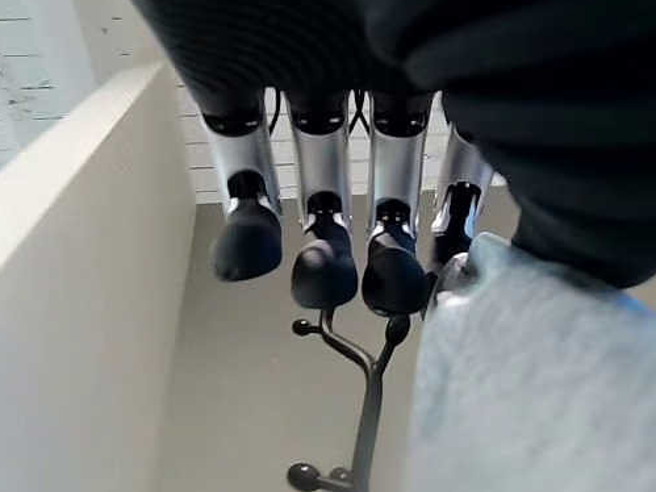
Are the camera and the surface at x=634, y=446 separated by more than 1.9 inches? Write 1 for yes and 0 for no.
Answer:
1
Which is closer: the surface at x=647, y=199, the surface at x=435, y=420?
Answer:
the surface at x=647, y=199
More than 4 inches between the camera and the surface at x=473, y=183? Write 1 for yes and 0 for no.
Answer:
1
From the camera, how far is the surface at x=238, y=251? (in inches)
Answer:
5.3 inches
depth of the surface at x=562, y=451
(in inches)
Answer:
2.8 inches
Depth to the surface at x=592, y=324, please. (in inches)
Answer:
3.2 inches
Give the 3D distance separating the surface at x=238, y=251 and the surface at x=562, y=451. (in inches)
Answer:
4.0 inches
